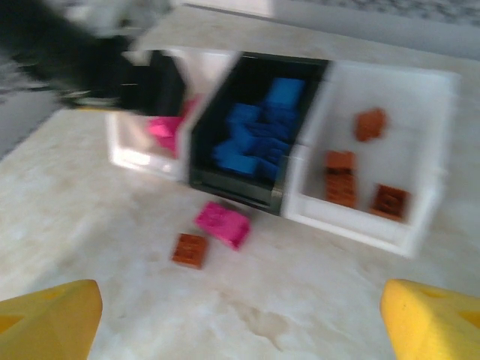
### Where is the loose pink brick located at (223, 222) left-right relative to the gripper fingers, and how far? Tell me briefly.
0.018 m to the left, more or less.

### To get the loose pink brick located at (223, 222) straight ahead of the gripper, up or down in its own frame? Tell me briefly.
The gripper should go down.

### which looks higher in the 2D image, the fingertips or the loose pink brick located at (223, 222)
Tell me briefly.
In the 2D image, the loose pink brick located at (223, 222) appears higher than the fingertips.

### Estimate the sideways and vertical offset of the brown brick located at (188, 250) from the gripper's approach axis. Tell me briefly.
It's 0.055 m to the left and 0.128 m down.

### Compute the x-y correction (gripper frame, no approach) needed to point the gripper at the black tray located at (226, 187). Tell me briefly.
You'd move 0.015 m to the left and 0.073 m down.

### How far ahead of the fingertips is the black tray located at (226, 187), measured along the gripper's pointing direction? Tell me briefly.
That'd be 0.221 m.

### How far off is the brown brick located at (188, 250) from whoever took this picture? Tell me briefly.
0.314 m from the camera.

